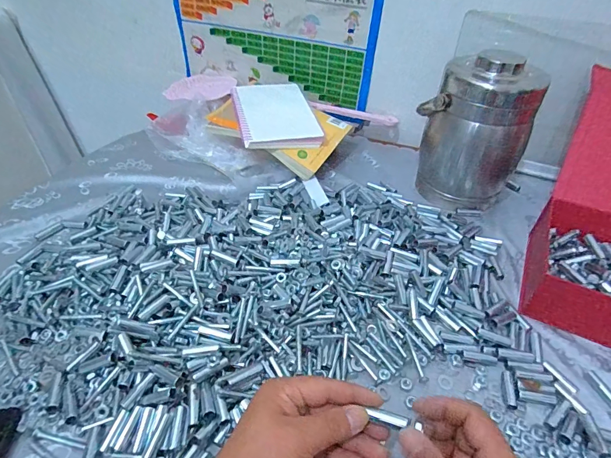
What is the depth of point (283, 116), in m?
0.710
